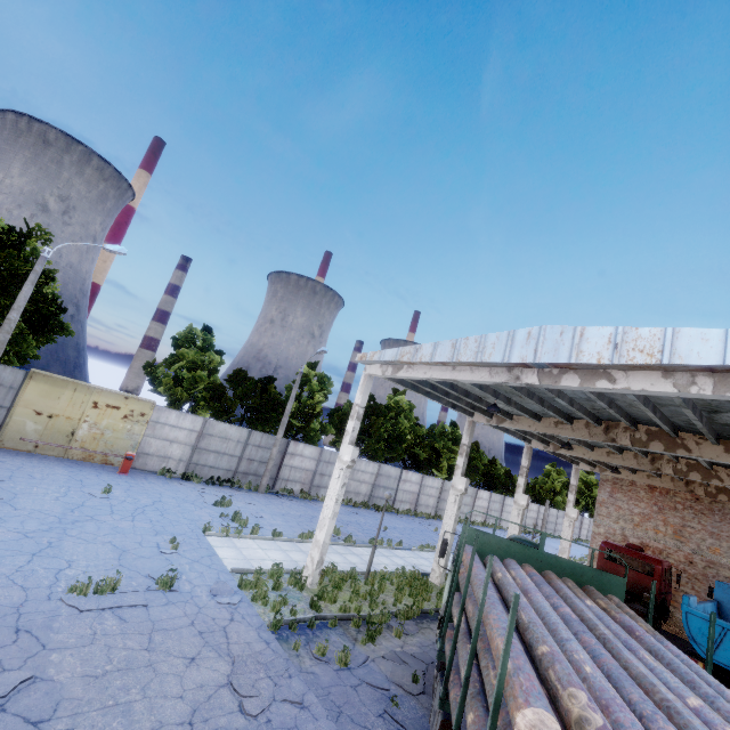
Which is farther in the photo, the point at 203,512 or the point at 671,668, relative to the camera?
the point at 203,512

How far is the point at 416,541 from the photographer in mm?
23828

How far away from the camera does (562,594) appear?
6.30 m

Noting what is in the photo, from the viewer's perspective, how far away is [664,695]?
370cm

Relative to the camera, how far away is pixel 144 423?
20953 millimetres

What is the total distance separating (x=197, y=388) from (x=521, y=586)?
29027 millimetres

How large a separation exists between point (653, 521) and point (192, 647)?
2587cm

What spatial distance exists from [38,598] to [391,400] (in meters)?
32.1

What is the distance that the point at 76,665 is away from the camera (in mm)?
6449

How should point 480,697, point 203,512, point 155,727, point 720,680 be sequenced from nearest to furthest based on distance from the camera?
point 480,697 → point 155,727 → point 720,680 → point 203,512

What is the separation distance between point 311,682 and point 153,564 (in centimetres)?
599

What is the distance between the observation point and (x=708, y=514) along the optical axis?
20516 mm

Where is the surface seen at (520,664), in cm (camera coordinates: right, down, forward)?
(141, 271, 330)

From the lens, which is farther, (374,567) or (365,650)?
(374,567)

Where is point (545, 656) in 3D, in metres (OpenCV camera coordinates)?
(1.90, 3.07, 3.84)

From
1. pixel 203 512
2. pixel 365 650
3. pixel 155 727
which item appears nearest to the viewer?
pixel 155 727

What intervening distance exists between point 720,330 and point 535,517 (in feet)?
164

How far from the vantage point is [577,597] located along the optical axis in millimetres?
6535

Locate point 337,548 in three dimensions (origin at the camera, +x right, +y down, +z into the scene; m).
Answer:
(-1.34, 8.75, 17.44)

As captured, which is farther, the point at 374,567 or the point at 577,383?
the point at 374,567

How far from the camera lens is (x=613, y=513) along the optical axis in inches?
937

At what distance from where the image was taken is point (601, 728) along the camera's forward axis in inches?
111

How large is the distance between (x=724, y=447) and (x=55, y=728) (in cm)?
1664
